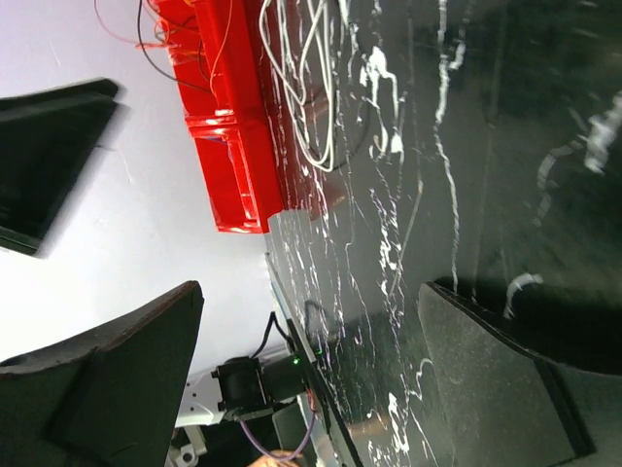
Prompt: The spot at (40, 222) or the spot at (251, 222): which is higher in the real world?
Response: the spot at (40, 222)

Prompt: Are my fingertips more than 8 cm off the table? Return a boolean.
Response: false

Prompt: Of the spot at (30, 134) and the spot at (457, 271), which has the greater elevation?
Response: the spot at (30, 134)

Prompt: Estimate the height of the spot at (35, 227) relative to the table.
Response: 16.3 cm

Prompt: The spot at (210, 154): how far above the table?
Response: 6.2 cm

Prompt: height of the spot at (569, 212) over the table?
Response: 0.0 cm

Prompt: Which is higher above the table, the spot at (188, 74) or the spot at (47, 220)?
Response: the spot at (47, 220)

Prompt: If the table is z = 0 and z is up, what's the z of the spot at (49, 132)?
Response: 14.1 cm

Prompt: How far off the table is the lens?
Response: 6.9 cm

